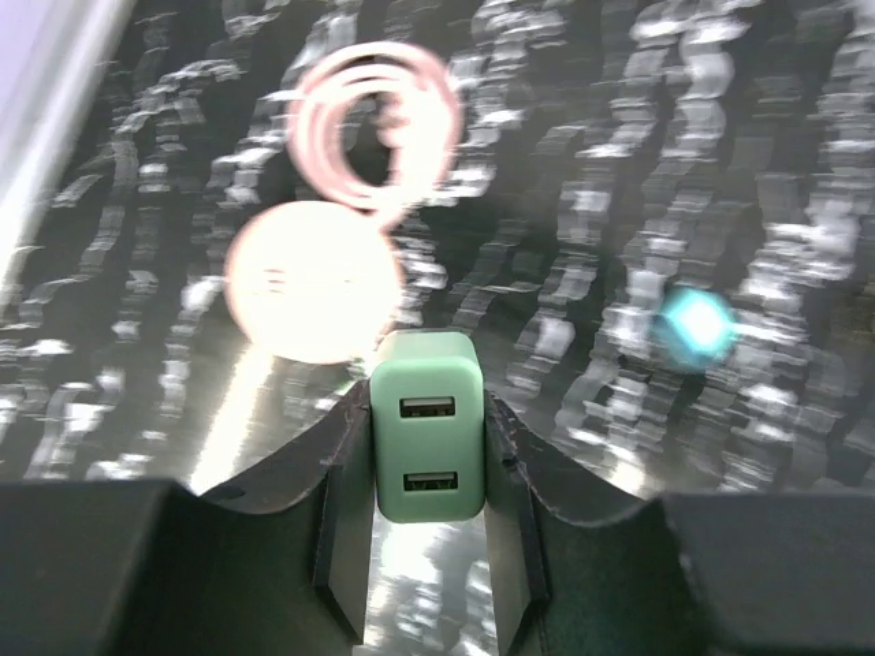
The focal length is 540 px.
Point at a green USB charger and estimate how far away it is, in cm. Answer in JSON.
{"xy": [427, 379], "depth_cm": 12.6}
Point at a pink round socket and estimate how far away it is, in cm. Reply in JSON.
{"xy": [315, 279], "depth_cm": 33.3}
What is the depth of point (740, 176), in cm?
40.1
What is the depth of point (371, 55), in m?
0.360
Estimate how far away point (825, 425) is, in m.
0.415
